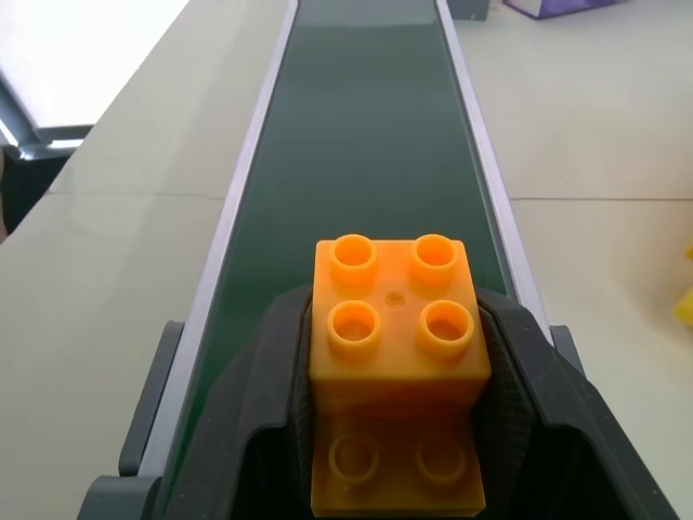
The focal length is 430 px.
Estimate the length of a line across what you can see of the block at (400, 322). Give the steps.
Physical size ~ 3.5 cm
Edges: (400, 241), (400, 416)
Apparent size = 416 - 241 = 175 px
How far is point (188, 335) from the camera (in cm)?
10.7
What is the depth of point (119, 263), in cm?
22.3
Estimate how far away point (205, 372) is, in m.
0.10
